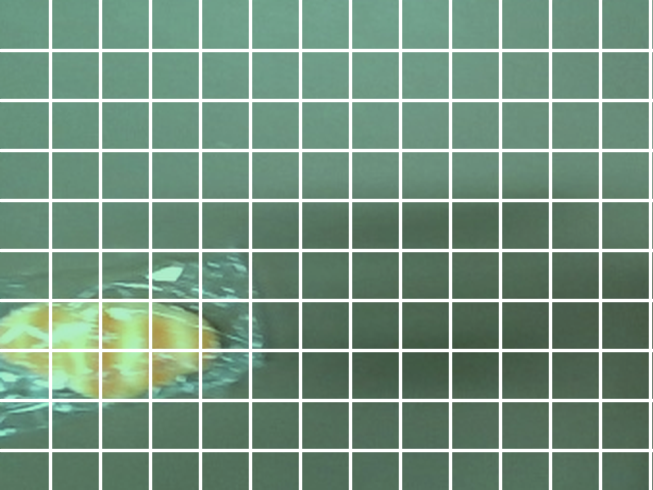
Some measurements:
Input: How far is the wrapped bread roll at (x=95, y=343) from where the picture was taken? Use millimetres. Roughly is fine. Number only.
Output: 468
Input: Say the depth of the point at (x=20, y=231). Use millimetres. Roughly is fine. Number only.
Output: 491
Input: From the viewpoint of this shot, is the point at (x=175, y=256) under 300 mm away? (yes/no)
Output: No
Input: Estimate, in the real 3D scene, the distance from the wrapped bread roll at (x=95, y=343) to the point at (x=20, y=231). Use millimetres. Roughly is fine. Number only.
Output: 87
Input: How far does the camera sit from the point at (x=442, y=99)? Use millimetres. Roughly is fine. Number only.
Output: 463
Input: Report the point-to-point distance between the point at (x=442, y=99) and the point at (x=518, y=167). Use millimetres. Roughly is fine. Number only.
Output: 64
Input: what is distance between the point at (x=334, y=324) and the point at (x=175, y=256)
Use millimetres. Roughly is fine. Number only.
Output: 109
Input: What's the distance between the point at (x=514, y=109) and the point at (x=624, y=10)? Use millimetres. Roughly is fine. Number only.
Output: 89
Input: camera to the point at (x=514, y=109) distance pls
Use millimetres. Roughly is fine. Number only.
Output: 463
